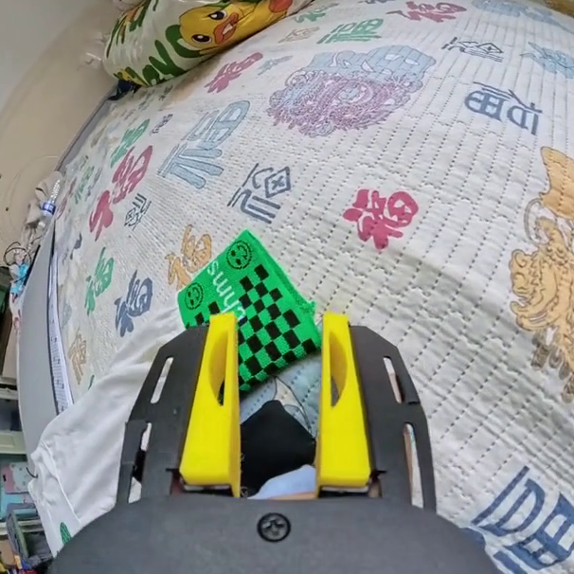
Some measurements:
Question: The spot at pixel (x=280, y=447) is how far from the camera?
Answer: 7.5 inches.

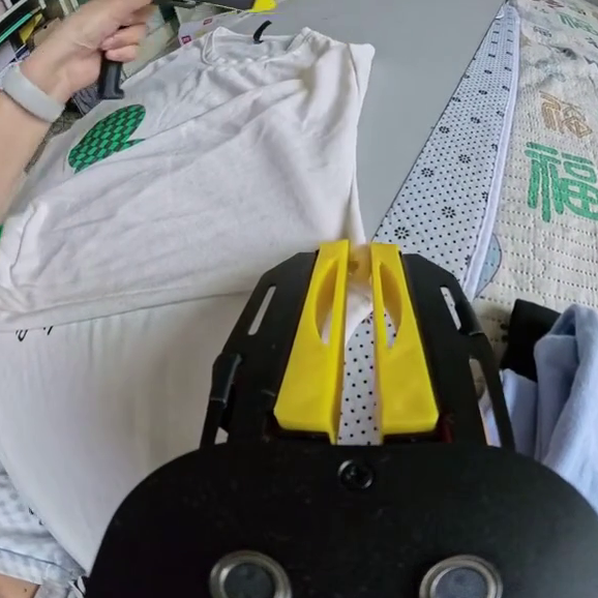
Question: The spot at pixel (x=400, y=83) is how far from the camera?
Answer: 12.6 inches.

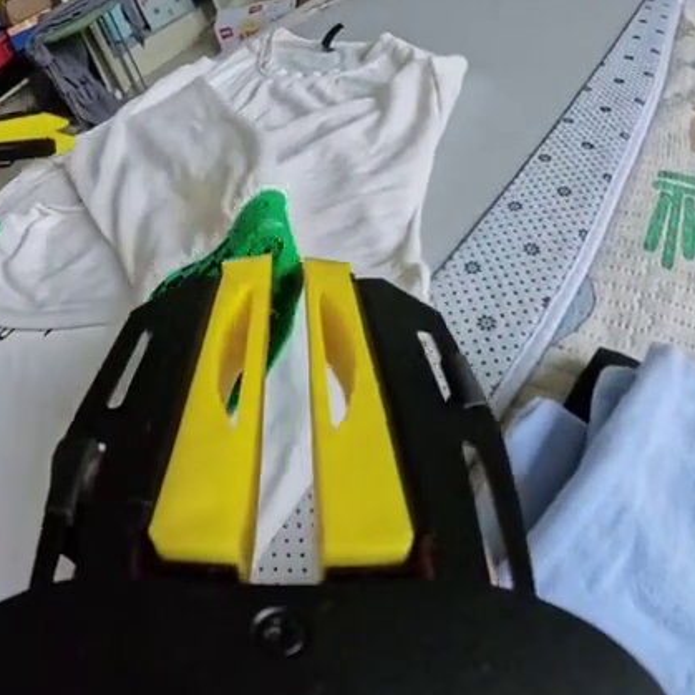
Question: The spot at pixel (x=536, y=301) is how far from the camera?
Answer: 13.5 inches.

